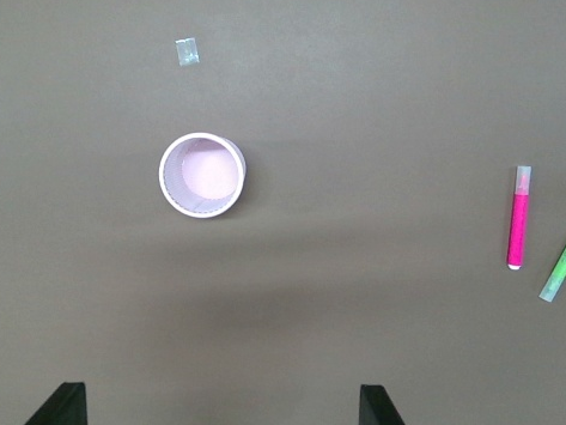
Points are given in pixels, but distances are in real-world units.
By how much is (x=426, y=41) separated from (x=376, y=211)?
21.1 centimetres

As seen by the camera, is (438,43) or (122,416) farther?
(122,416)

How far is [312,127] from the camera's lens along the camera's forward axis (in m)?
0.58

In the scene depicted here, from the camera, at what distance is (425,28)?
56.0cm

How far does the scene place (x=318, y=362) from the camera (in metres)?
0.64

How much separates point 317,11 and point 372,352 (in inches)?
17.42

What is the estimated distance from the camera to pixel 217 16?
0.55 meters

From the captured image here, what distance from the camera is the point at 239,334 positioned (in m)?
0.63

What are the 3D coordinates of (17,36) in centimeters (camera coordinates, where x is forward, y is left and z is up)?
(55.1, 32.7, 21.7)

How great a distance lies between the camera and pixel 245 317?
2.041 feet

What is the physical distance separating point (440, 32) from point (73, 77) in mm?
448

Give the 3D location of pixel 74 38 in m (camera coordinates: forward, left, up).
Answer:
(0.553, 0.255, 0.213)

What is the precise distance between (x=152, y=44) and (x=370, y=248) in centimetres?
37.2

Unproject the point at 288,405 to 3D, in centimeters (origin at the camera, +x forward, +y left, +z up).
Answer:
(64.6, -0.8, -27.0)

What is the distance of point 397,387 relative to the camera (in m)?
0.64

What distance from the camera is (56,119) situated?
0.57 meters

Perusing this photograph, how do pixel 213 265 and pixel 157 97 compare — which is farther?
pixel 213 265

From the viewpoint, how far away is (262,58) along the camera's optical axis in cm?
56.2

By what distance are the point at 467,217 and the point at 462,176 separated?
53 mm

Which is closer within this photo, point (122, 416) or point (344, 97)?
point (344, 97)

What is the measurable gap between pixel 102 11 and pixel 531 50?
1.690ft
